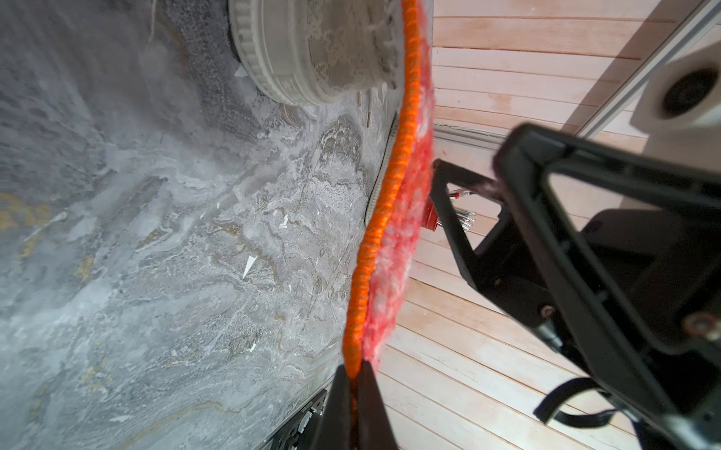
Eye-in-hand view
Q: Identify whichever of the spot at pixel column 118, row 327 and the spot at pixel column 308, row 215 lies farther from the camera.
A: spot at pixel column 308, row 215
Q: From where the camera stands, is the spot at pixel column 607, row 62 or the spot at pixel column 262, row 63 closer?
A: spot at pixel column 262, row 63
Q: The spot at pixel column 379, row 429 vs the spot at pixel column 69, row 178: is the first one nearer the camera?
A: Yes
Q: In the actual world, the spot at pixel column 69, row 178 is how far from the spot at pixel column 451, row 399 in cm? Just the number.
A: 83.8
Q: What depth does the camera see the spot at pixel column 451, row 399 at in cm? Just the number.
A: 69.1
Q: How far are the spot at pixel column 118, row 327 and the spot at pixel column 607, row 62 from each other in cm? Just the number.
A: 75.0
